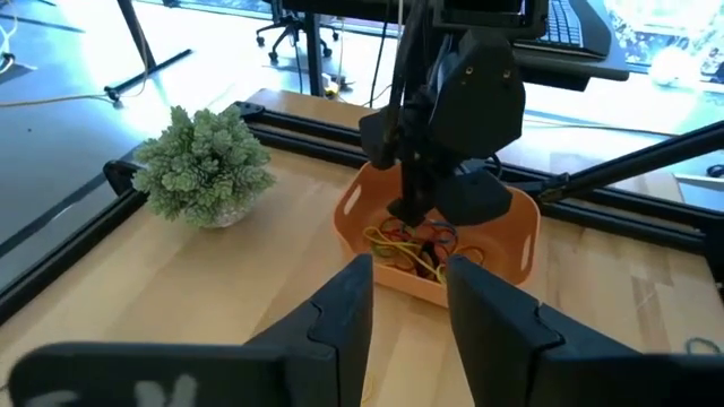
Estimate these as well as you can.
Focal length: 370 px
1. camera-to-spot at pixel column 577, row 77 minus camera-to-spot at pixel column 336, row 284?
0.63 m
2. camera-to-spot at pixel column 88, row 16 minus camera-to-spot at pixel column 345, row 83?
0.89 m
3. depth of the spot at pixel column 139, row 110
2.30 m
4. What distance is the spot at pixel column 565, row 98 from the camera at?
2.43 m
5. what is distance of the spot at pixel column 69, row 106 to the camera
2.29 m
6. Kindly provide the distance between the spot at pixel column 565, row 98 and the spot at pixel column 345, row 83.
1.48 m
7. How much is the distance from the spot at pixel column 88, row 16 to the spot at pixel column 577, row 77?
4.30 m
